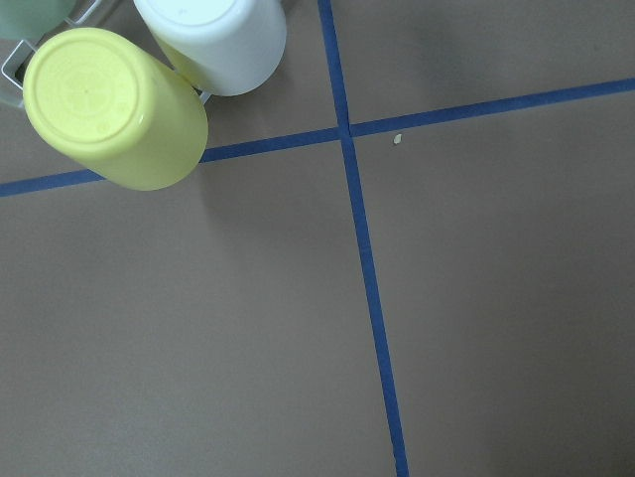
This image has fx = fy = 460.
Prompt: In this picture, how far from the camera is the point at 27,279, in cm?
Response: I'd say 35.8 cm.

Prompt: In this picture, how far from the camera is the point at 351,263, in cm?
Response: I'd say 36.4 cm.

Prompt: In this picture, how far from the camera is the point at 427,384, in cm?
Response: I'd say 37.0 cm.

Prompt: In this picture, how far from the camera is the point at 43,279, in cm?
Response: I'd say 35.9 cm.

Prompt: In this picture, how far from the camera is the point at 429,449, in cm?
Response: I'd say 37.2 cm.

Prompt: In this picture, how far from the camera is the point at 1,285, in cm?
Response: I'd say 35.8 cm.

